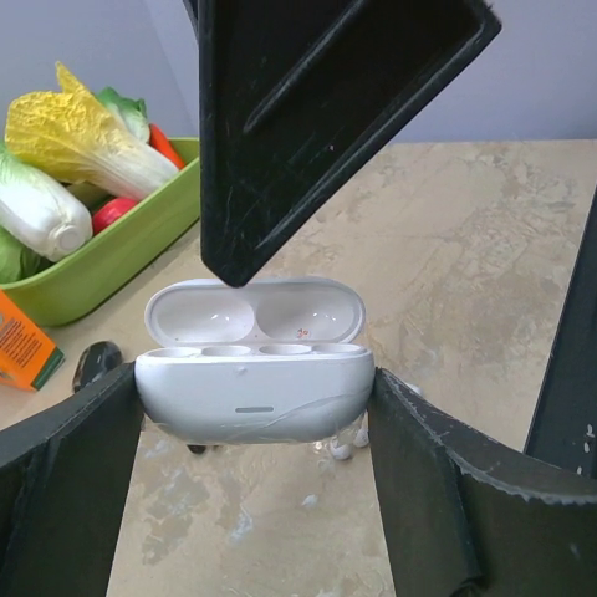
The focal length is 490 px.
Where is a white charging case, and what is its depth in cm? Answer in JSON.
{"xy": [258, 366], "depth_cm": 12.7}
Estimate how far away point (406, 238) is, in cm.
50.1
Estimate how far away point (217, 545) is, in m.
0.301
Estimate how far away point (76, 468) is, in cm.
9.8
